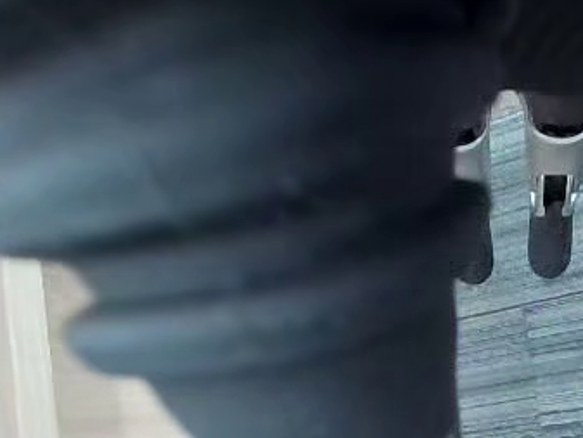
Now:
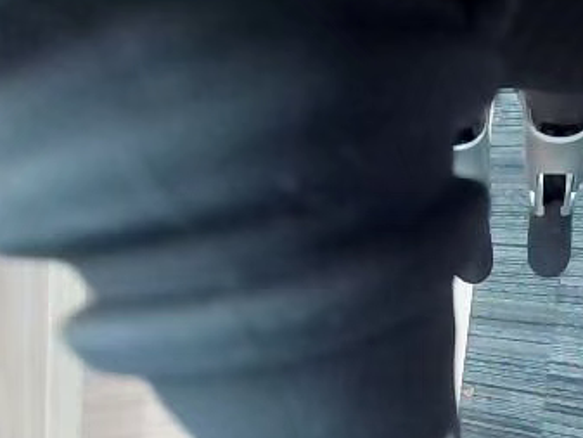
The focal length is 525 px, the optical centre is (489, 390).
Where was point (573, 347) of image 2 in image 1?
[557, 394]
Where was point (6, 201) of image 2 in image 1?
on the gripper
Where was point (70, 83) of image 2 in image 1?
on the gripper
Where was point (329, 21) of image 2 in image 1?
on the gripper
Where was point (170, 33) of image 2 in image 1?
on the gripper
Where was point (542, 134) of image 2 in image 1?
on the gripper
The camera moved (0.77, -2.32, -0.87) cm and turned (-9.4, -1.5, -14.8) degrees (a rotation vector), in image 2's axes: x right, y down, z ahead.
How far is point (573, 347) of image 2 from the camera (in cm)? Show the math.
Same point in image 1: (557, 394)
Lens distortion: small
With the camera's turn undone = (557, 394) rotated by (9.4, 1.5, 14.8) degrees = (579, 327)
Parallax in y = 327 - 347 = -20 px
Pixels from centre = 327 - 390 = -63 px
Depth = (focal length · move down - pixels from centre · move ahead) / parallax = (525 · (-2.32) - (-63) · (-0.87)) / (-20) = (-1218 - 54.81) / (-20) = -1272.81 / (-20) = 63.6 cm
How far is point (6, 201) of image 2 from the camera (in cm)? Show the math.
Same point in image 1: it moves with the camera, so can't triangulate
Estimated depth ≈ 4.2 cm
